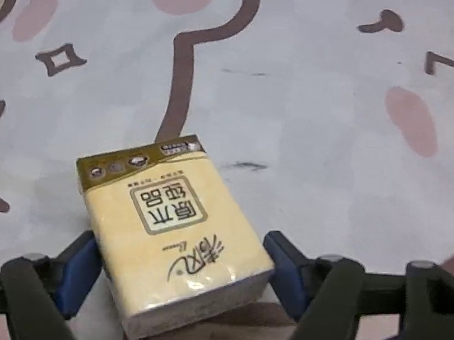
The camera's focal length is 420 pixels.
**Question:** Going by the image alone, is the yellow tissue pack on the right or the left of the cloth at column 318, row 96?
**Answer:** Left.

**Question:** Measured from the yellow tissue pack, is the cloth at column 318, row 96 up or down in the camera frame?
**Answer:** Up.

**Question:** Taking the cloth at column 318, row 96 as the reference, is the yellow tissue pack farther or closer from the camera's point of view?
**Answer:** Closer.

